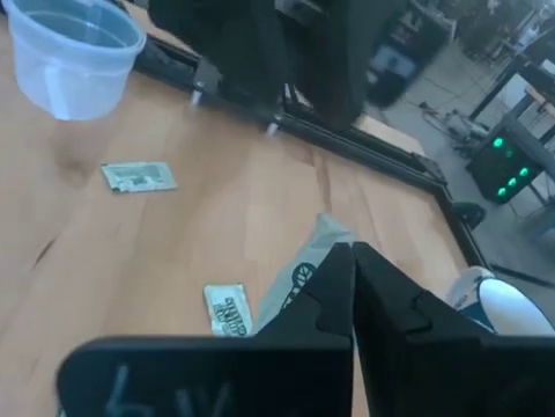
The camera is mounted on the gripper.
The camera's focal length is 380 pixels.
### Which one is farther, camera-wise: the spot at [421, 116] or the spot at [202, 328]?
The spot at [421, 116] is farther.

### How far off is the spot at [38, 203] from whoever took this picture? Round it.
30 cm, roughly.

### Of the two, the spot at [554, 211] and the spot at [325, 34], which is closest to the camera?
That would be the spot at [325, 34].

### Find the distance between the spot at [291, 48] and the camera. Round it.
Its depth is about 18 cm.

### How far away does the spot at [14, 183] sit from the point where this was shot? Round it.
Approximately 30 cm.

